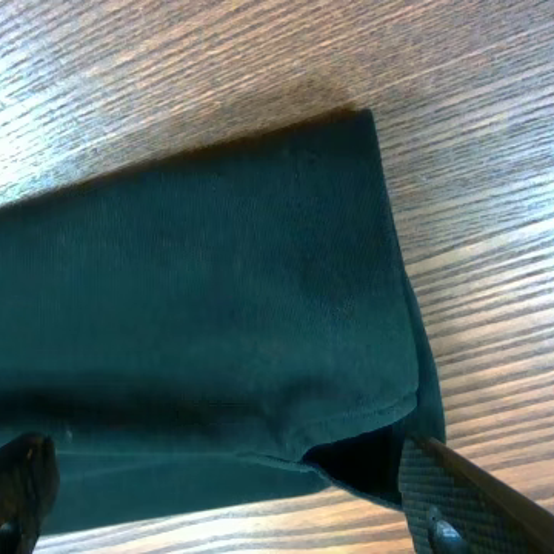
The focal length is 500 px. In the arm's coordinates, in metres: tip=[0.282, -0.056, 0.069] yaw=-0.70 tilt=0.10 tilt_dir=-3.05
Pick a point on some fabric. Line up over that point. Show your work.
Fabric: at (162, 316)
Where the gripper would land: (245, 275)
Error right in the image ≈ -0.028 m
Error up in the image ≈ -0.018 m
Image right, in the arm's axes = (cos(yaw), sin(yaw)) = (cos(-0.70), sin(-0.70)) = (0.765, -0.644)
Image up, in the arm's axes = (-sin(yaw), cos(yaw)) = (0.644, 0.765)
Move = error right × image right + error up × image up = -0.028 × (0.765, -0.644) + (-0.018) × (0.644, 0.765) = (-0.033, 0.004) m
Target = tip + move = (0.282, -0.056) + (-0.033, 0.004) = (0.249, -0.052) m
Length of the move = √((-0.033)² + 0.004²) = 0.033 m
Lined up already (within 0.02 m)? 0.033 ≥ 0.02, so no
